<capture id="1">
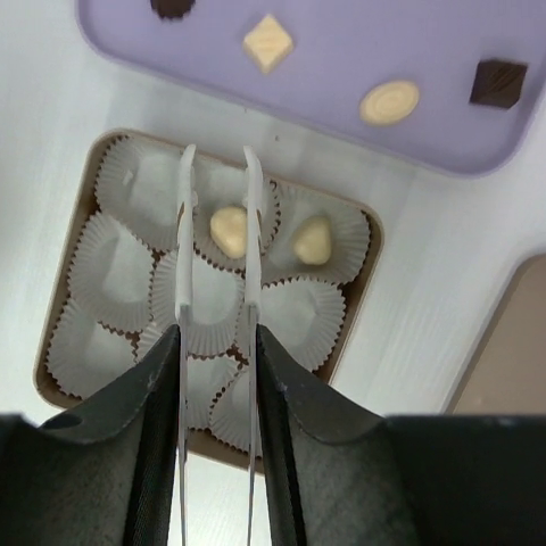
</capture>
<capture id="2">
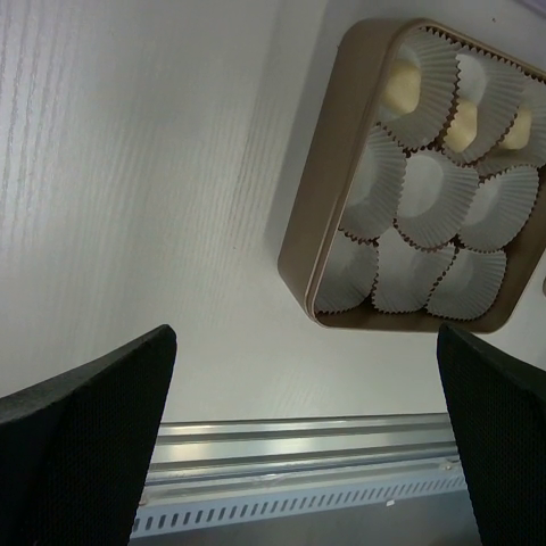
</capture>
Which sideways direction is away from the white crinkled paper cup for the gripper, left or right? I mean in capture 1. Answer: right
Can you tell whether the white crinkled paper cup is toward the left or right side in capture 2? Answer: right
